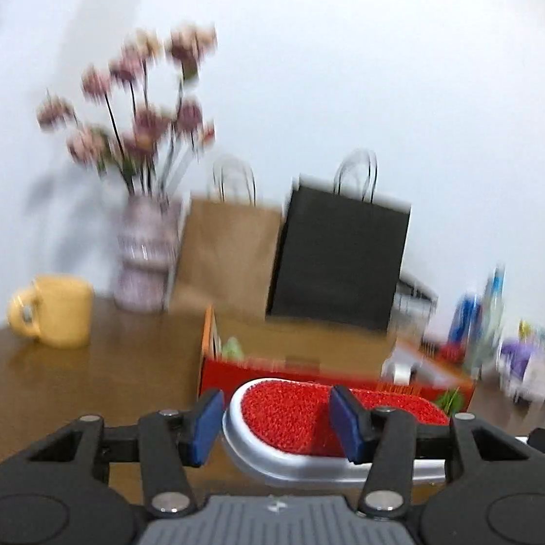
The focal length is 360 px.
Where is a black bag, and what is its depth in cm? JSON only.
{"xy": [339, 254], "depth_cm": 72.9}
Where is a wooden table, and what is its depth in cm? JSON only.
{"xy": [12, 400], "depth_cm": 27.6}
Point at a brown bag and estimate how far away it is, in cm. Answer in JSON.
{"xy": [227, 254], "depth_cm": 75.3}
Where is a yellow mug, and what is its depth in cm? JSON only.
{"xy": [59, 310], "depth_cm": 42.4}
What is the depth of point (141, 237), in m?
0.673
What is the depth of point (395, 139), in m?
0.798
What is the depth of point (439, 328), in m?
0.895
